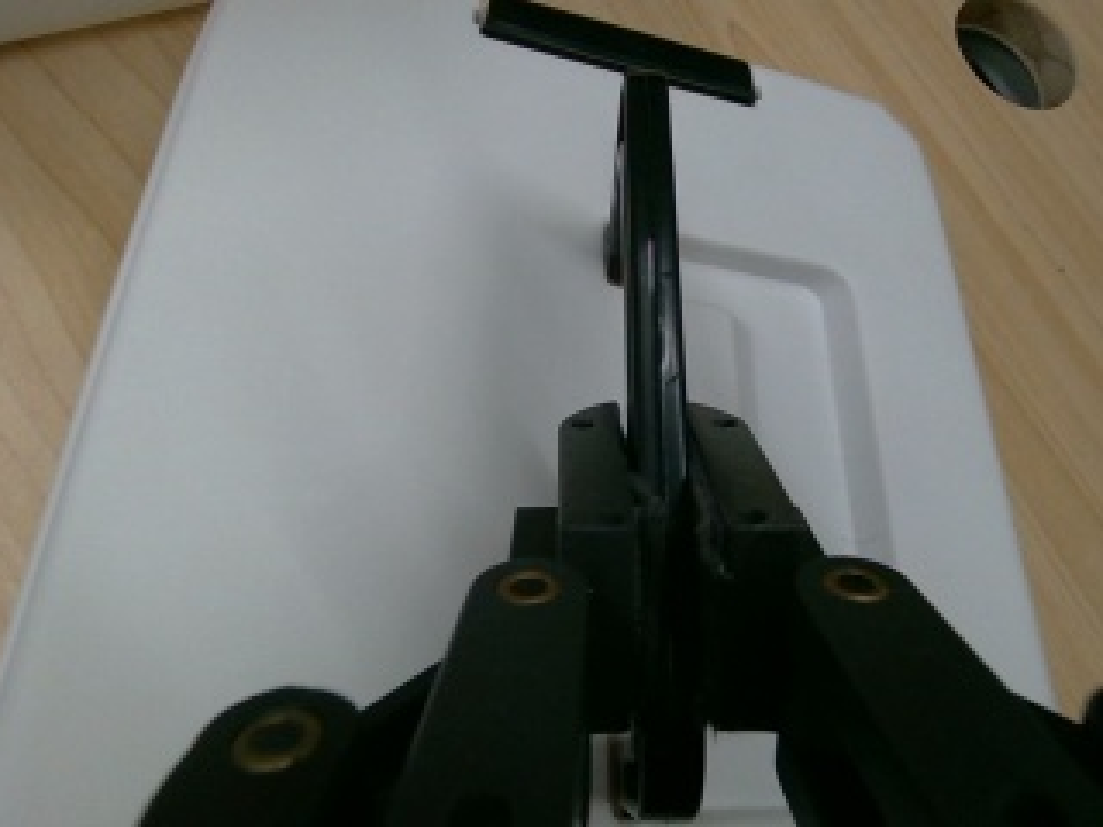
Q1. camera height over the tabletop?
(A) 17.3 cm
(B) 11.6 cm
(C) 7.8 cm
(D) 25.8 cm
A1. A

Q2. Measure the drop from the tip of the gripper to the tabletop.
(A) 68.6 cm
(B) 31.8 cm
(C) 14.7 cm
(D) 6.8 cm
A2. D

